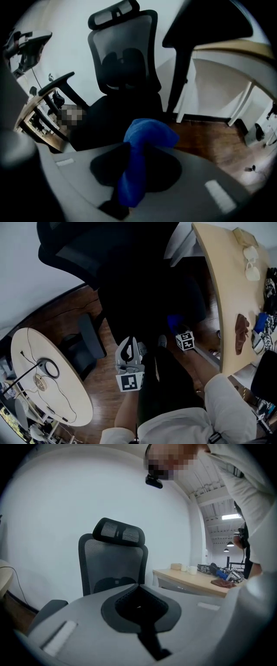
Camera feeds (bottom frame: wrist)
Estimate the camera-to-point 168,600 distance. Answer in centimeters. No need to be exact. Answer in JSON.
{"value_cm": 6}

